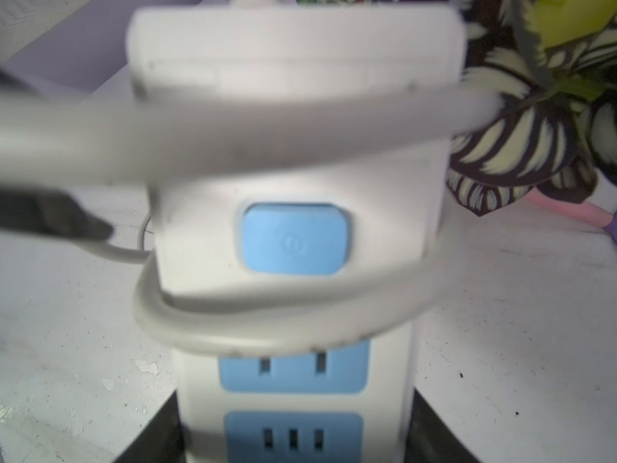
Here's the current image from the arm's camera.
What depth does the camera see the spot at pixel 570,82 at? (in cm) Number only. 11.7
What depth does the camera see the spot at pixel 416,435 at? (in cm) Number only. 6.6
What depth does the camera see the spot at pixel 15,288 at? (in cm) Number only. 35.7
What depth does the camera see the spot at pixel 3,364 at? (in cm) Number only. 31.6
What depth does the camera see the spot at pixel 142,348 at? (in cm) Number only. 30.5
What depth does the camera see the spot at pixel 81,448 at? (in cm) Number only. 27.3
